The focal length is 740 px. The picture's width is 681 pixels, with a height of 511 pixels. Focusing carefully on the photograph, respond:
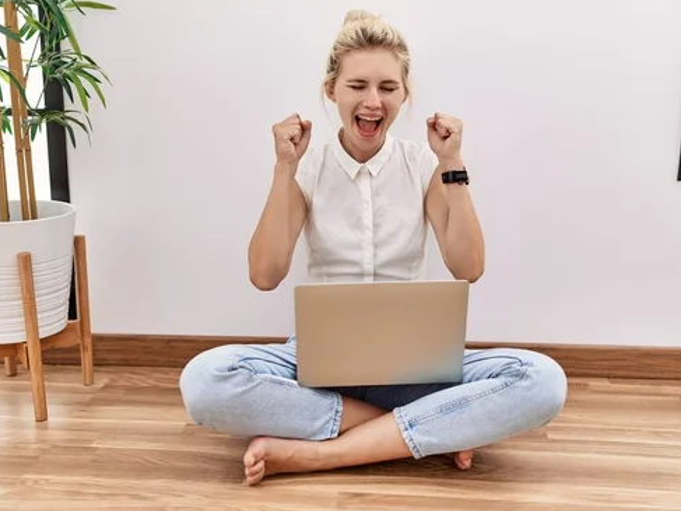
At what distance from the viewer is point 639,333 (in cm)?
212

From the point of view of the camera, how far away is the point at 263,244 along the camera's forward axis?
1.62 meters

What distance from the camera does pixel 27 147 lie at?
186cm

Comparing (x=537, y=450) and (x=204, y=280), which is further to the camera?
(x=204, y=280)

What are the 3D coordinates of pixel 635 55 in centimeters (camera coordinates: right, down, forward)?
(78, -53, 194)

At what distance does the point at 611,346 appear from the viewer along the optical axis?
6.95 feet

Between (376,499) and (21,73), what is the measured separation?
1299 millimetres

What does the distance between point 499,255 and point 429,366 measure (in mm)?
700

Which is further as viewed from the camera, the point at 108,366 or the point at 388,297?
the point at 108,366

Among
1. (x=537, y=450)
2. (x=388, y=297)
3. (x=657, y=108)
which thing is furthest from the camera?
(x=657, y=108)

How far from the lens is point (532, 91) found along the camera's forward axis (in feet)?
6.51

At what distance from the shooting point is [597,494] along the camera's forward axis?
4.83 ft

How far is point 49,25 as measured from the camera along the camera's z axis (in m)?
1.94

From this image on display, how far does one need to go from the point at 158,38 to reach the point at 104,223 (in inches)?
21.6

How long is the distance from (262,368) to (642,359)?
3.84 ft

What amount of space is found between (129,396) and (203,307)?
0.34 meters

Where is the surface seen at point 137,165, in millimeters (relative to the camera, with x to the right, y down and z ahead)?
(-577, -255, 2097)

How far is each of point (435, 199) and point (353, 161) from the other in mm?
210

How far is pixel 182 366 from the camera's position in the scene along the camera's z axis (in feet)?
7.22

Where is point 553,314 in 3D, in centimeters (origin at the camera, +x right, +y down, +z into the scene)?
(61, 17, 211)

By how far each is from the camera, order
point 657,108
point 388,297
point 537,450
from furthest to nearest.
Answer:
1. point 657,108
2. point 537,450
3. point 388,297

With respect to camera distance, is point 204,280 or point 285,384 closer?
point 285,384

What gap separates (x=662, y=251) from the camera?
2.06 metres
